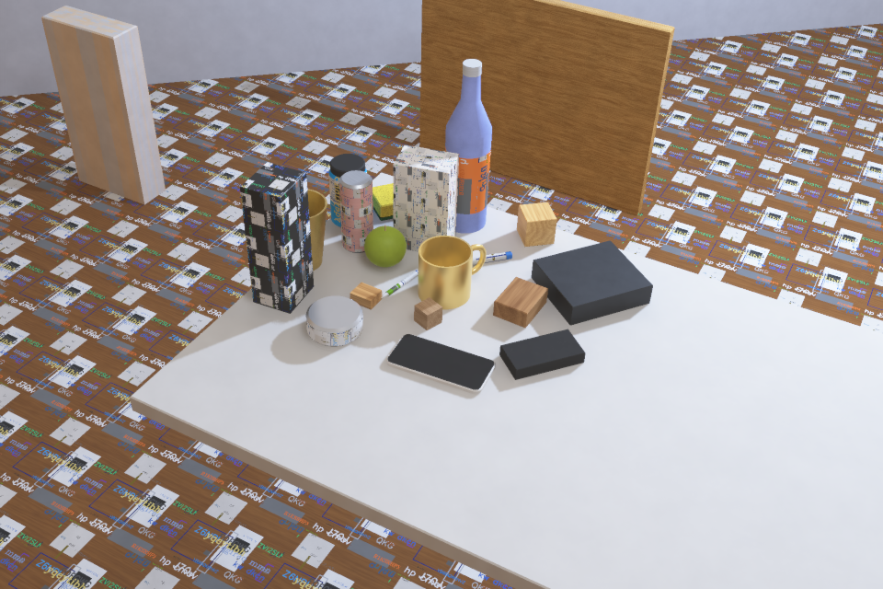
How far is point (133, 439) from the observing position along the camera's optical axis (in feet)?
8.208

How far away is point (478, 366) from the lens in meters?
1.475

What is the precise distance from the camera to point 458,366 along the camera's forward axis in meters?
1.474

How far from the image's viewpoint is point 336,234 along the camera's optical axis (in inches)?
68.30

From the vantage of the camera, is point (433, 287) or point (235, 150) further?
point (235, 150)

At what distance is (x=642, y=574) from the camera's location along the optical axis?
121.2cm

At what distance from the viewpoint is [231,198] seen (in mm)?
3338

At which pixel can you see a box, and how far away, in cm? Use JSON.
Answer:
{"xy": [278, 236], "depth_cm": 147.9}

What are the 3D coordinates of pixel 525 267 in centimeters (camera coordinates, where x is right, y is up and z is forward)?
(14.0, 4.5, 167.7)

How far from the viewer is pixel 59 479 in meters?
2.396

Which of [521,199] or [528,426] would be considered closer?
[528,426]

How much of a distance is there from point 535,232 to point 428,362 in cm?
35.3

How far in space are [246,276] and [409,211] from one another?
1466mm

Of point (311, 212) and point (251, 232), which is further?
point (311, 212)

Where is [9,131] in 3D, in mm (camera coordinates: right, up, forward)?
(-1552, 587, 3632)

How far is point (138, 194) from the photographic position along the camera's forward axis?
327.5cm

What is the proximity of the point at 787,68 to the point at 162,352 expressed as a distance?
2.852m

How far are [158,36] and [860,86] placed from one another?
2.784 m
